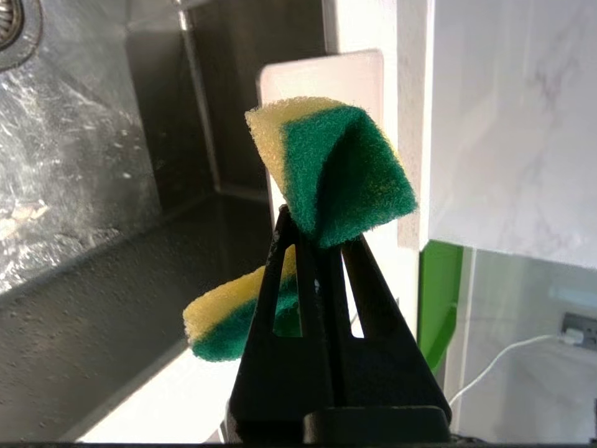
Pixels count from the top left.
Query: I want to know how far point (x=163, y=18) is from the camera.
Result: That's 19.7 inches.
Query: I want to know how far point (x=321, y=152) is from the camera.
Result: That's 4.1 inches.
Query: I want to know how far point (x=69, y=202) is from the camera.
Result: That's 17.1 inches.
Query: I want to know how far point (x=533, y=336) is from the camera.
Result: That's 41.4 inches.
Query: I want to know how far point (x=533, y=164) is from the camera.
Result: That's 21.9 inches.
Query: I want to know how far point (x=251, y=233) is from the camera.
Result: That's 19.2 inches.
